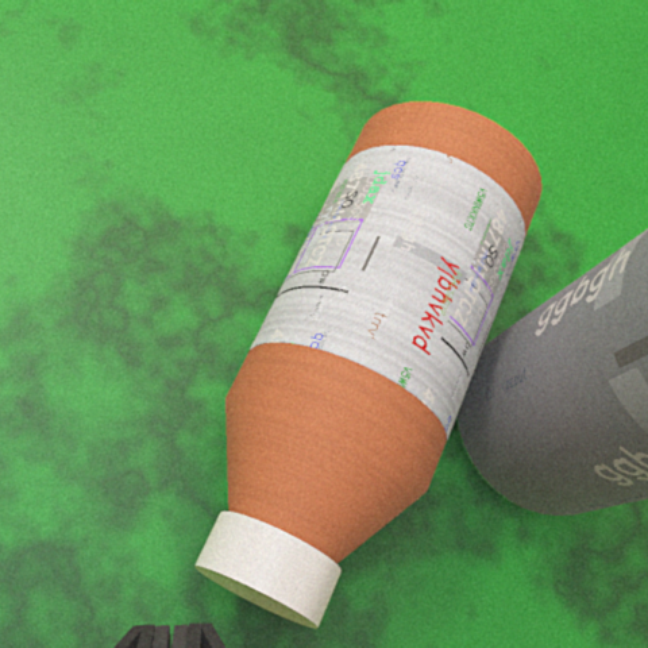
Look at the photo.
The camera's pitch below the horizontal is 66 degrees.
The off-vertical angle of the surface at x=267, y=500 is 49 degrees.
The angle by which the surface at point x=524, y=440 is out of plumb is 0 degrees.
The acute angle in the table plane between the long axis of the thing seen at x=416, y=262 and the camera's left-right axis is 66 degrees.
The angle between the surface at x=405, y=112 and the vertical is 45 degrees.
